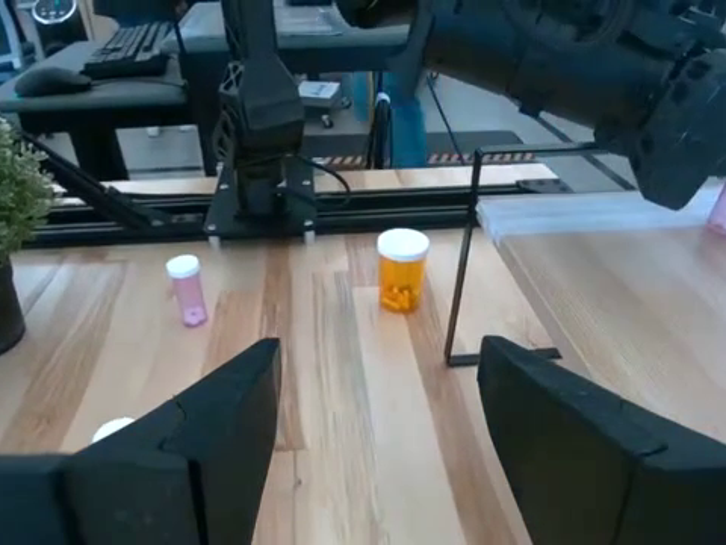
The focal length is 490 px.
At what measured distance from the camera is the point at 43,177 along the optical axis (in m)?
0.362

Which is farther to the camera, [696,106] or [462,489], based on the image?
[462,489]

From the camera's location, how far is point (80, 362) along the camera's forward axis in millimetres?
394

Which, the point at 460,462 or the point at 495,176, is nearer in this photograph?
the point at 460,462

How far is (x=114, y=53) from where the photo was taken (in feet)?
3.088

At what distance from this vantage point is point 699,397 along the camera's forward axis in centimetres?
18.8

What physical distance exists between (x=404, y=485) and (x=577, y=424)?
269 millimetres

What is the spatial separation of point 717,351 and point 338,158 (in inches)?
109.18

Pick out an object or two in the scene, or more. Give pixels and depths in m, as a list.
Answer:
- shelf [632,265]: 0.260 m

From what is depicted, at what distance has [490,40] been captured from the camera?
0.246 meters

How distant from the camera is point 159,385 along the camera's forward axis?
0.376m

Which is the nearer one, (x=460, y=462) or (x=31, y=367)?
(x=460, y=462)

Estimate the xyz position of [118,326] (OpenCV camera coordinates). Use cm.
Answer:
(-22.3, 4.9, 43.3)

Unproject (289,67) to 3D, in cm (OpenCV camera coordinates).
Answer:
(-13.0, -36.0, 85.1)

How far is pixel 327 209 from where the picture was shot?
23.35 inches

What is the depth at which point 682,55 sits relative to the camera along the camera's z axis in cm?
23.4

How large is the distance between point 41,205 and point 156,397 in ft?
0.558

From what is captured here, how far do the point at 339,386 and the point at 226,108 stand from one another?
0.976ft
